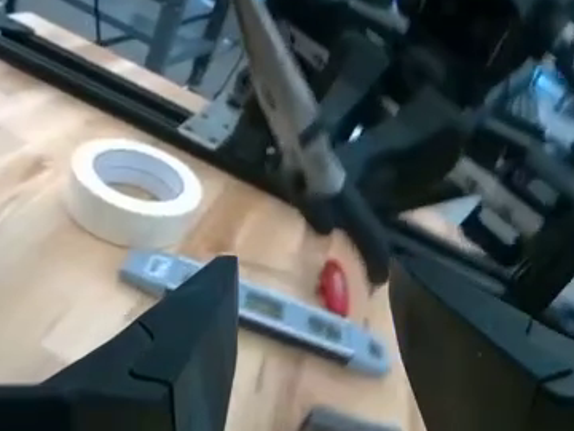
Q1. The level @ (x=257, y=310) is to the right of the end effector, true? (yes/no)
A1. No

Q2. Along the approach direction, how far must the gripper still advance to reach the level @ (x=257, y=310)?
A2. 25.1 centimetres

